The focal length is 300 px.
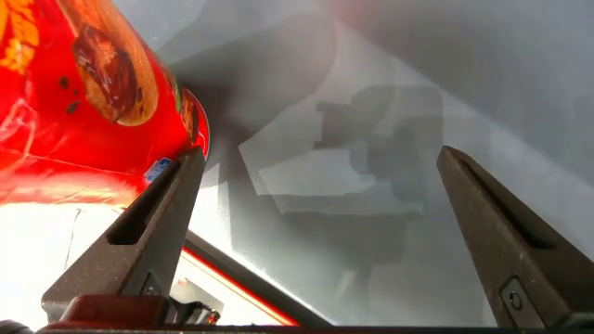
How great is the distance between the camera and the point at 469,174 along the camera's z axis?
10.4cm

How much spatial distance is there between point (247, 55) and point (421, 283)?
0.15 meters

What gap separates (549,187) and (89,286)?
214mm

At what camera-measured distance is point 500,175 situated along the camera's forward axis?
0.553 feet

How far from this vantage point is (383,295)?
156mm

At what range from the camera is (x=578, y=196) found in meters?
0.17

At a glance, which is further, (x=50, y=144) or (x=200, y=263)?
(x=200, y=263)

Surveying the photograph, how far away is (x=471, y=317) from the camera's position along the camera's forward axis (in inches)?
6.20

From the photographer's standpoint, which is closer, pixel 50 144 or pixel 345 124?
pixel 50 144

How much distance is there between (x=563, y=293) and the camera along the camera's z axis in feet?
0.21

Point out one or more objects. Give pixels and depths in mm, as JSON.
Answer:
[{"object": "red can", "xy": [83, 102], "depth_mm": 72}]

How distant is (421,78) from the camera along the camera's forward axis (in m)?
0.17

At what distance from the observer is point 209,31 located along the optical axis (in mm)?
166

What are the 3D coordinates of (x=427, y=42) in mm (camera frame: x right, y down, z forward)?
(75, -73, 175)

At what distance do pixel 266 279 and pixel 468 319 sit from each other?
0.348 ft

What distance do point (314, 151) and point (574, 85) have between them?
0.16 metres

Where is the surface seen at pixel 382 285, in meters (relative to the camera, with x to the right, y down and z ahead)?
(0.044, 0.060, 0.156)
